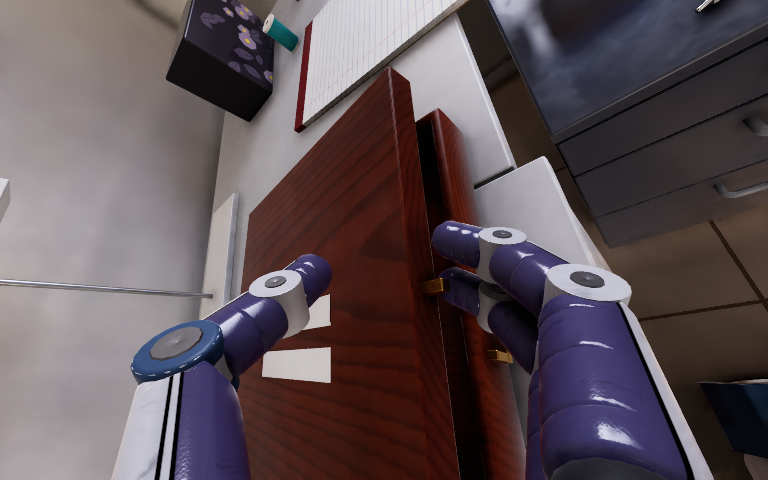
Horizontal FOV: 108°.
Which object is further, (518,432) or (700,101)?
(700,101)

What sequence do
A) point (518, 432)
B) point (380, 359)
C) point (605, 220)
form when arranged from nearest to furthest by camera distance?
point (380, 359) → point (518, 432) → point (605, 220)

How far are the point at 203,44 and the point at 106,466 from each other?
676mm

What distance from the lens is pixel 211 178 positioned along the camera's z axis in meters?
0.712

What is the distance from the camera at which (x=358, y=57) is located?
351mm

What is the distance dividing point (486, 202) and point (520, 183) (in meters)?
0.025

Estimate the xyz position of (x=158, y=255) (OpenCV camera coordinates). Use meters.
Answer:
(-0.455, 0.031, 0.571)

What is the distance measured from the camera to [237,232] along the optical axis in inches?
20.35

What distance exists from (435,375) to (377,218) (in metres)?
0.079

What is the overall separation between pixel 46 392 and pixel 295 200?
0.515 m

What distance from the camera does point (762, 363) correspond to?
558mm

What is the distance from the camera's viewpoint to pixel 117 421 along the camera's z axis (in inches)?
17.75

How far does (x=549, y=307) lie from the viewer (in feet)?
0.222

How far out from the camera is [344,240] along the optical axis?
0.557ft

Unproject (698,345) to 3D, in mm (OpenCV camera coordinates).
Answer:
(686, 230, 618)

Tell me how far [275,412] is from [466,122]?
26.0 cm

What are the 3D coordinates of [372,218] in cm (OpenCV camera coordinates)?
(-0.6, -1.2, 15.3)

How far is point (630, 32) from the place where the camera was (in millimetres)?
259

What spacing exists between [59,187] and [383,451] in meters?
0.710

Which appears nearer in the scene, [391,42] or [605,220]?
[391,42]

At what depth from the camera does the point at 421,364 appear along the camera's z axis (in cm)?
11.4

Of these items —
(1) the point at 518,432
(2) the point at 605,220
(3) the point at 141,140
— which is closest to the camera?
(1) the point at 518,432

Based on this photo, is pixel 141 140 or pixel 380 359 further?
pixel 141 140
